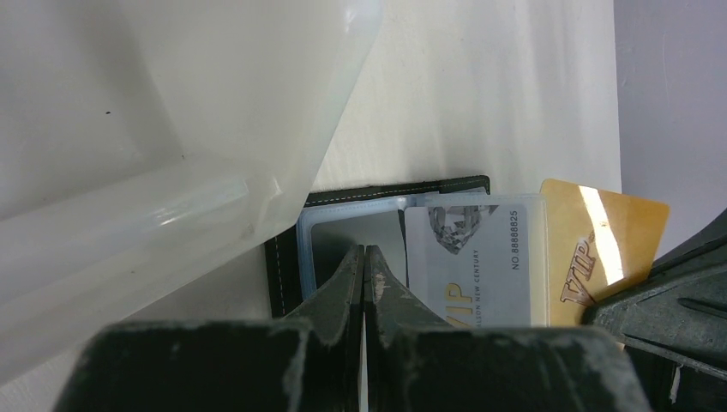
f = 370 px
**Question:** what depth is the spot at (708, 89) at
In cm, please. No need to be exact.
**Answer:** 45 centimetres

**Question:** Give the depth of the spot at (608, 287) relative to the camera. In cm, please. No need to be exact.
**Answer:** 15 centimetres

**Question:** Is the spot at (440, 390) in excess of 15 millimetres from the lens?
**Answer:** Yep

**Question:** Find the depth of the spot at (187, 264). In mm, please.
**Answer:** 82 millimetres

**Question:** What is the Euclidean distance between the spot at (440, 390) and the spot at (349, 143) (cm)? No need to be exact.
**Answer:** 13 centimetres

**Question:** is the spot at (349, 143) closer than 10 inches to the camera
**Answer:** Yep

